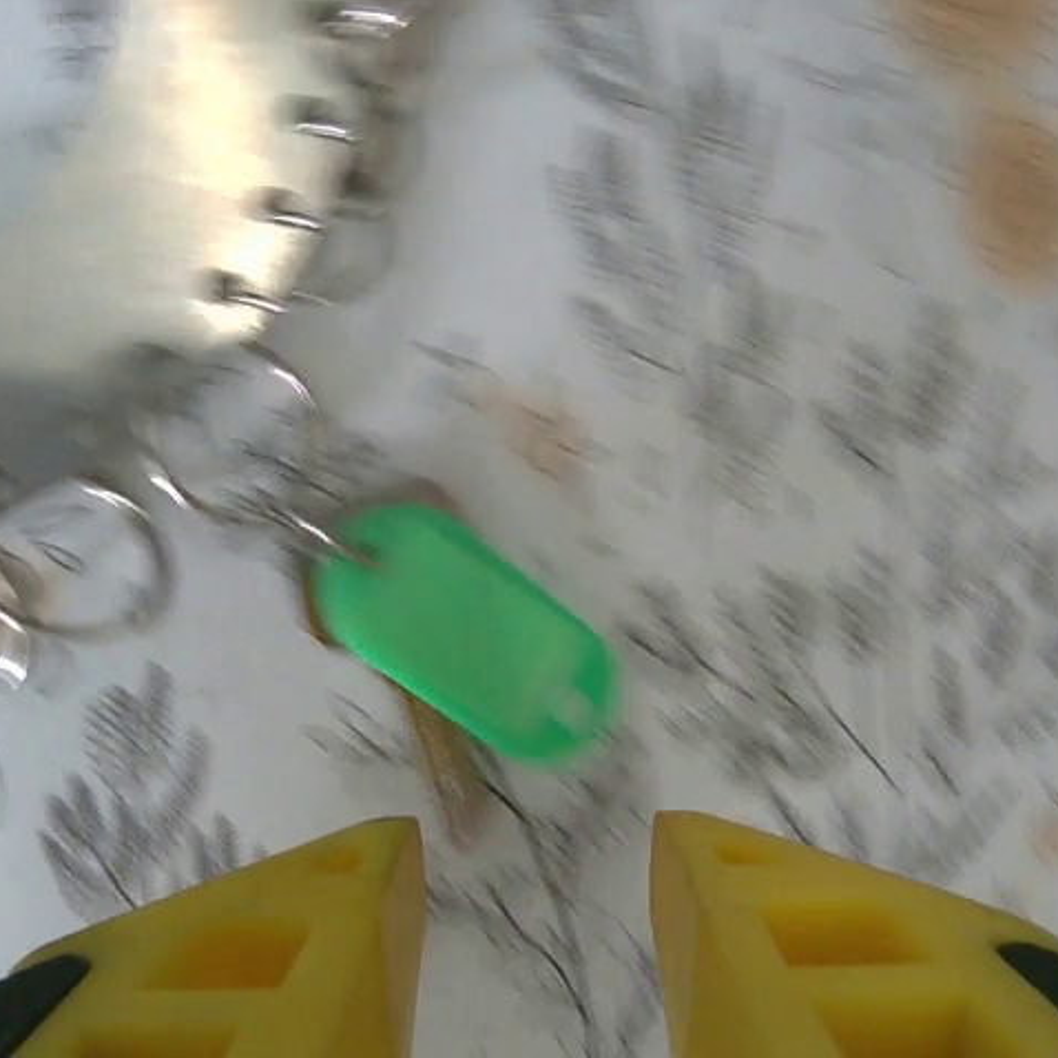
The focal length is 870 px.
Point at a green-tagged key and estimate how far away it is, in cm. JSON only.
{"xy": [430, 609], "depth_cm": 11.5}
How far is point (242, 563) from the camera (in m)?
0.11
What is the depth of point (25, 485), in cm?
10.3
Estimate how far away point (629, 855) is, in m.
0.14
